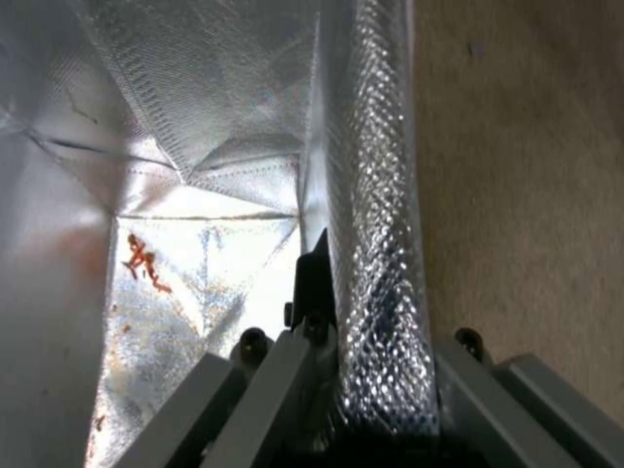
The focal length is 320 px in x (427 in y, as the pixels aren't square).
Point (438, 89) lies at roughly 44 cm from the camera.
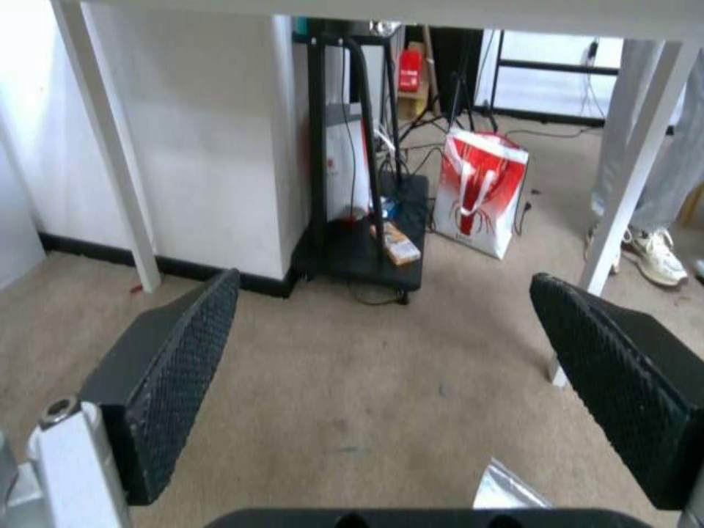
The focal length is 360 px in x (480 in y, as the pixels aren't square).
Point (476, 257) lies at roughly 133 cm from the camera.
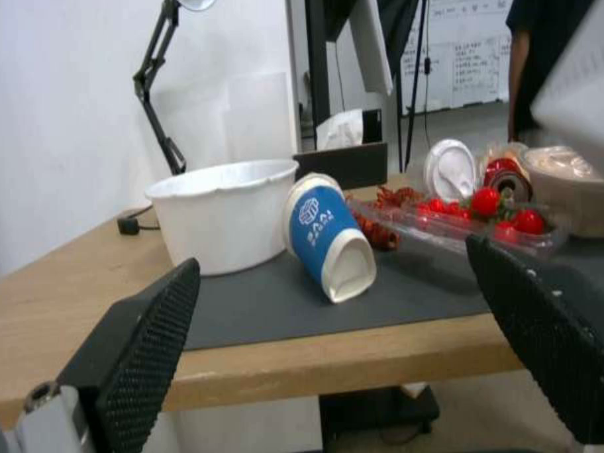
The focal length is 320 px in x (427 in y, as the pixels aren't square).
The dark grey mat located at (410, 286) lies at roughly 33 cm from the camera.
